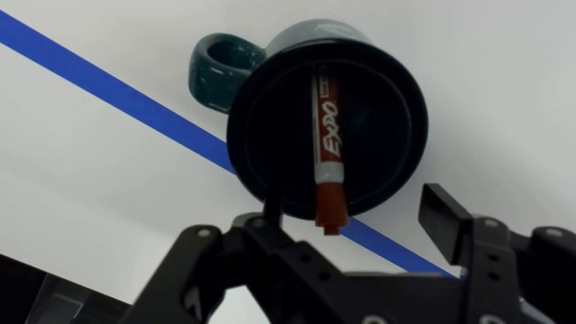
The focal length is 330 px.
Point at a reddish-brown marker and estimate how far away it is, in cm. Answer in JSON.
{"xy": [330, 208], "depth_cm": 17.1}
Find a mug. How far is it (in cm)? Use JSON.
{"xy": [249, 80], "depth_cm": 14.8}
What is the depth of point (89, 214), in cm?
31.7
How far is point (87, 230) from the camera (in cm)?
32.7
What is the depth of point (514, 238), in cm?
12.1
